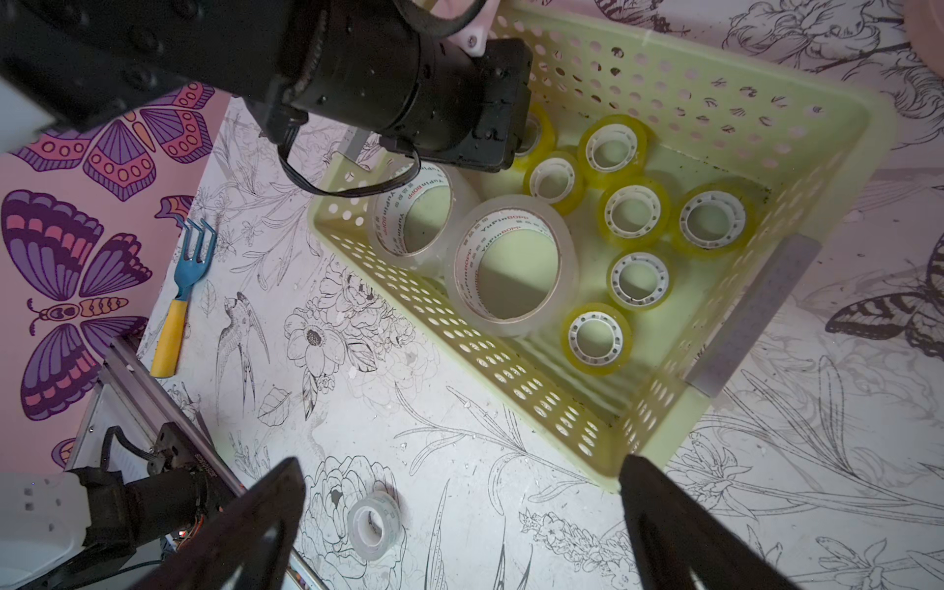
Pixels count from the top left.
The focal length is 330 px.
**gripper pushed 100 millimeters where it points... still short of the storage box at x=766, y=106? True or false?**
true

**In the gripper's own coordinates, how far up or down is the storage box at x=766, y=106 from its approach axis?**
90 millimeters up

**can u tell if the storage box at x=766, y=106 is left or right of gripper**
right

